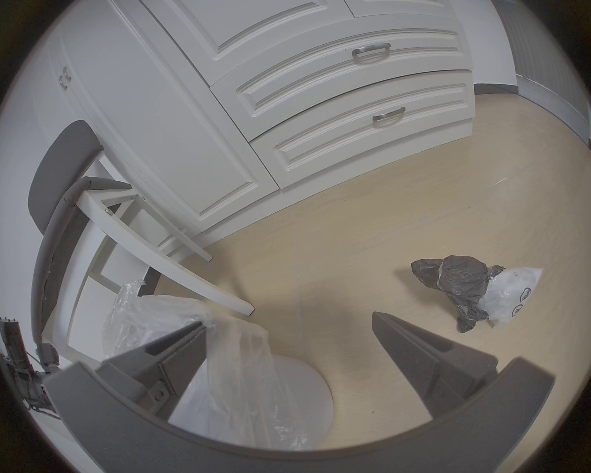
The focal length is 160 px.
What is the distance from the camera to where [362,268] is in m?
0.32

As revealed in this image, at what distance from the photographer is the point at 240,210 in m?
0.59

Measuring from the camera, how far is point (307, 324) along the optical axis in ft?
0.99

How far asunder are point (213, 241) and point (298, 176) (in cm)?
49.5

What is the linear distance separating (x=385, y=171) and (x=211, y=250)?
76.8 centimetres

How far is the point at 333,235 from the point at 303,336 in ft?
0.82

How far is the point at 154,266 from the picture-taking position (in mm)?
207

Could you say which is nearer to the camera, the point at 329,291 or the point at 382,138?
the point at 329,291

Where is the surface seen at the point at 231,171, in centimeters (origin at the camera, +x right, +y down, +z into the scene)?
(-19.9, -20.4, 46.0)

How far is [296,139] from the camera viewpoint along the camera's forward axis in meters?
0.41

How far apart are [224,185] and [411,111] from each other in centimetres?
63.6

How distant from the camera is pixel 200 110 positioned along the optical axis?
1.030 feet

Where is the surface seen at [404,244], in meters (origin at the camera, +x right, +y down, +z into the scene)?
(0.233, 0.016, 0.300)

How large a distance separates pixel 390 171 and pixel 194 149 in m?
0.61

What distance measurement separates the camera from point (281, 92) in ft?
1.01

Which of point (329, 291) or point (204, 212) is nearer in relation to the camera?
point (329, 291)

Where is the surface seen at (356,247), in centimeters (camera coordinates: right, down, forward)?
(14.3, 2.5, 35.6)

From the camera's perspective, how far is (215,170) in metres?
0.45

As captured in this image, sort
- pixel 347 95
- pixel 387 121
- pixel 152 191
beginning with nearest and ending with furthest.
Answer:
pixel 347 95
pixel 387 121
pixel 152 191

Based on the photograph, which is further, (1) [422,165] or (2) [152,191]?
(2) [152,191]

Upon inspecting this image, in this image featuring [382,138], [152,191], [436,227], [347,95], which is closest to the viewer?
[436,227]

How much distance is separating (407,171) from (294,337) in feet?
1.81

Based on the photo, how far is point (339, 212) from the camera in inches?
17.76
